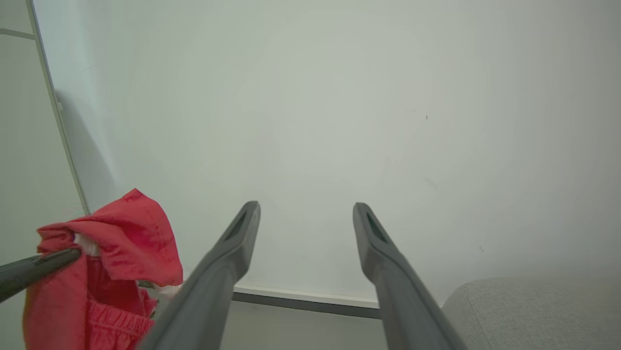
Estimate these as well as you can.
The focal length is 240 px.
how much farther is pixel (x=78, y=183) compared to pixel (x=251, y=82)
4.0 inches behind.
What is the depth value of pixel (x=351, y=165)?
About 23.8 inches.
Pixel (x=64, y=198) vs pixel (x=173, y=270), which is nearer the lens?
Closer: pixel (x=173, y=270)
From the camera's point of view, is pixel (x=207, y=294) or pixel (x=216, y=38) farther away?
Pixel (x=216, y=38) is deeper.
how far is it pixel (x=207, y=294) to pixel (x=78, y=183)
I'd say 36.9 inches.
